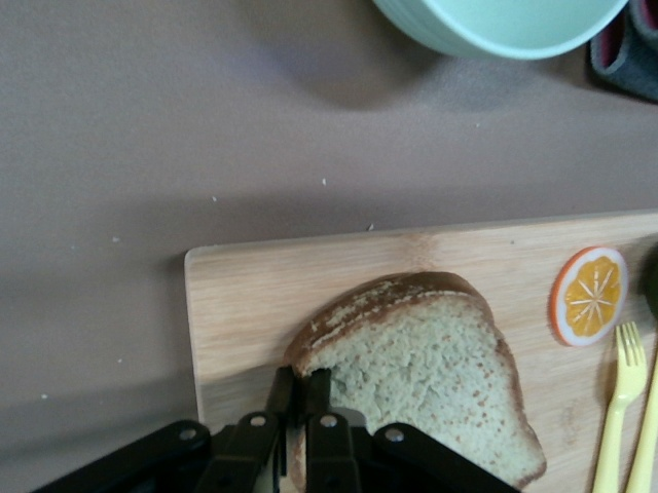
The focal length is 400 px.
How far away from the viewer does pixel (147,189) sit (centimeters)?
roughly 14.9 centimeters

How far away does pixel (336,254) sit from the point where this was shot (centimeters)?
roughly 16.7 centimeters

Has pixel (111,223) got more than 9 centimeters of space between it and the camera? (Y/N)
Y

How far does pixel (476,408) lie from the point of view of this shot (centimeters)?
roughly 17.9 centimeters

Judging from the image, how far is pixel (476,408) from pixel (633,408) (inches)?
roughly 6.5 inches

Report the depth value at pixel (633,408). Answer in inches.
roughly 10.4 inches

